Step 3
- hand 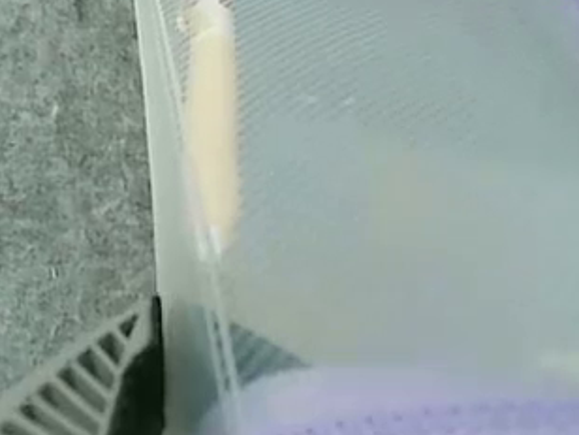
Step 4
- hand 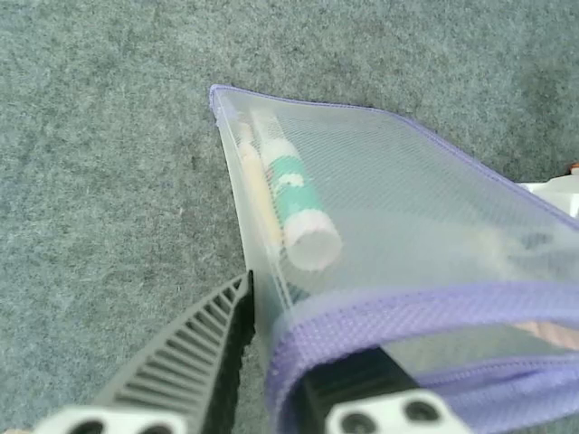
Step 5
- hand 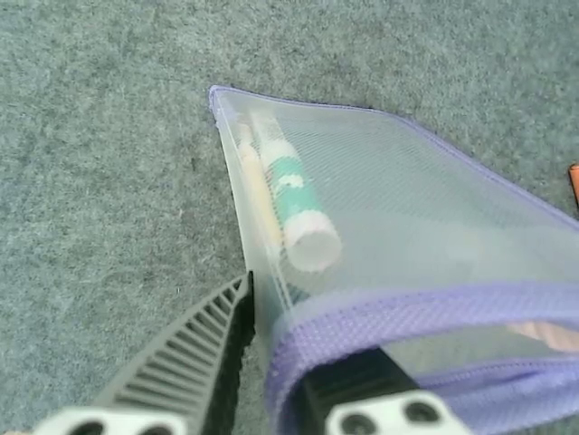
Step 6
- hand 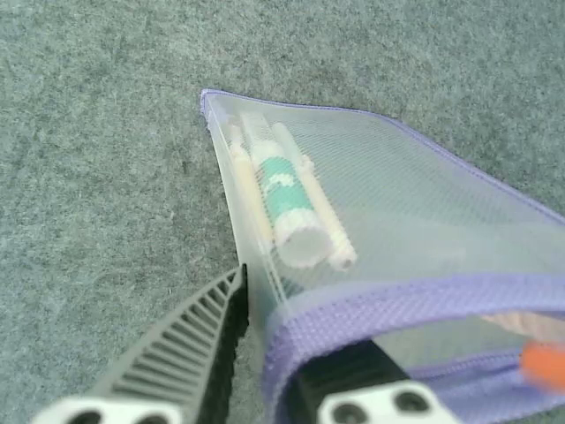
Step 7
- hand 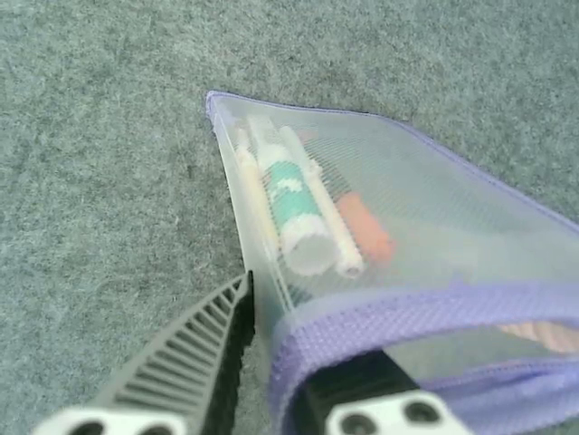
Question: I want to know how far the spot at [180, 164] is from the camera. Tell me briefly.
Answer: Approximately 25.9 centimeters.

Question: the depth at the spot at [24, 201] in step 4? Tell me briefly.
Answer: Maybe 23.3 centimeters.

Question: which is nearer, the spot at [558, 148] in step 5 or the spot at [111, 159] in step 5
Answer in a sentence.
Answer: The nearer one is the spot at [111, 159] in step 5.

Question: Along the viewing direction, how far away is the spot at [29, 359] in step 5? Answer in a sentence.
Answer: I'd say 23.3 centimeters.

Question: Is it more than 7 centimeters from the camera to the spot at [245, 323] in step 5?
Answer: Yes

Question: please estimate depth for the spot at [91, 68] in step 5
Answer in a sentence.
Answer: I'd estimate 24.4 centimeters.

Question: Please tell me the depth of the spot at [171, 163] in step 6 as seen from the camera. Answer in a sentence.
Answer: It's 25.9 centimeters away.

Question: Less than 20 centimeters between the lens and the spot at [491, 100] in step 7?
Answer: No

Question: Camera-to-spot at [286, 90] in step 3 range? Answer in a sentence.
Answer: I'd say 22.1 centimeters.

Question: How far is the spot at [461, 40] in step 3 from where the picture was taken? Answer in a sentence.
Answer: It's about 25.6 centimeters away.

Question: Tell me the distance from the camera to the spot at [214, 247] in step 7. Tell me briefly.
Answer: Approximately 26.4 centimeters.

